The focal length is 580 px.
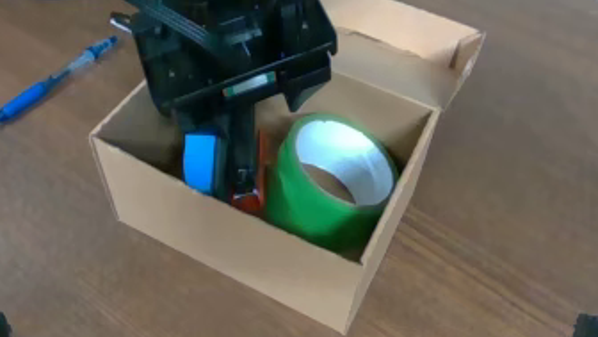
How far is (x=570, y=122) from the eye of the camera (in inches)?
20.90

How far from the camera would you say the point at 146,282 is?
417 millimetres

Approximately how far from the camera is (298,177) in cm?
38.9

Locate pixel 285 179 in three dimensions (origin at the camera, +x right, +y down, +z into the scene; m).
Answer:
(-0.009, 0.007, 0.398)

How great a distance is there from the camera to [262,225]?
1.122 ft

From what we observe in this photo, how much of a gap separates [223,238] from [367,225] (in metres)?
0.096

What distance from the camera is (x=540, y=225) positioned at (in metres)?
0.461

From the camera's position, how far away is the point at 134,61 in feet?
1.813

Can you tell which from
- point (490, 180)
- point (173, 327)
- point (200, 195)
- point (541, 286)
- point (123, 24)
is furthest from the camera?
point (123, 24)

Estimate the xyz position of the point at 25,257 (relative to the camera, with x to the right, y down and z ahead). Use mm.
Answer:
(-199, 64, 423)

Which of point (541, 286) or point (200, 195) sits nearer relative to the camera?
point (200, 195)

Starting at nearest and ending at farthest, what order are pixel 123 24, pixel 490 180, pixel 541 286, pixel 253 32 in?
pixel 253 32
pixel 541 286
pixel 490 180
pixel 123 24

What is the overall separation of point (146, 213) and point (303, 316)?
0.132 meters

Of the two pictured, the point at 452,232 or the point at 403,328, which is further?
the point at 452,232

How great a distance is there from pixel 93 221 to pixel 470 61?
0.329 meters

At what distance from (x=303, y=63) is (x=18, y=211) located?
27.2 centimetres

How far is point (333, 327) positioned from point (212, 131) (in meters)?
0.156

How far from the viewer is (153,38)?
312 mm

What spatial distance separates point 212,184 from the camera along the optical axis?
0.372 meters

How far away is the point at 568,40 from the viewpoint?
604 millimetres

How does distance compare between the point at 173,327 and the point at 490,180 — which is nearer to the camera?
the point at 173,327

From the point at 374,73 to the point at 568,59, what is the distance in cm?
27.3

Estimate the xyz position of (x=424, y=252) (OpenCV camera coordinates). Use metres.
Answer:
(0.095, 0.062, 0.441)
